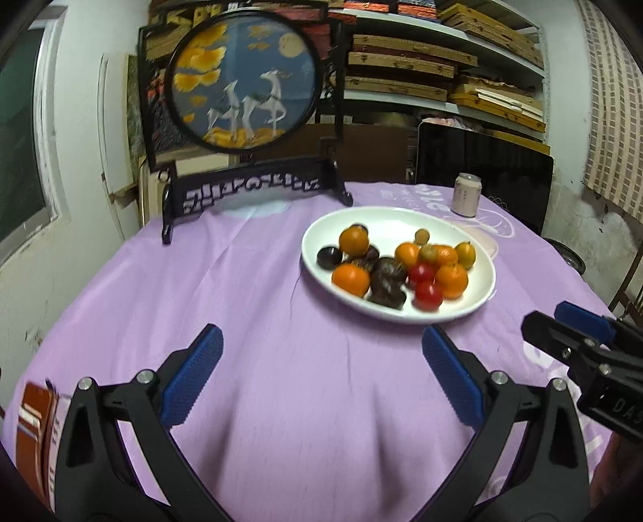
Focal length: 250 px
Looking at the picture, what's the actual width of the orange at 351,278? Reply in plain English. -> The estimated width of the orange at 351,278 is 2.6 centimeters.
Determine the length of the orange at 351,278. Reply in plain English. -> The estimate for the length of the orange at 351,278 is 3.7 centimeters.
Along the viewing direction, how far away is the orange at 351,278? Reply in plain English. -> In this image, the depth of the orange at 351,278 is roughly 23.3 centimeters.
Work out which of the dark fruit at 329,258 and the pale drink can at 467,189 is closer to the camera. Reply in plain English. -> Of the dark fruit at 329,258 and the pale drink can at 467,189, the camera is closer to the dark fruit.
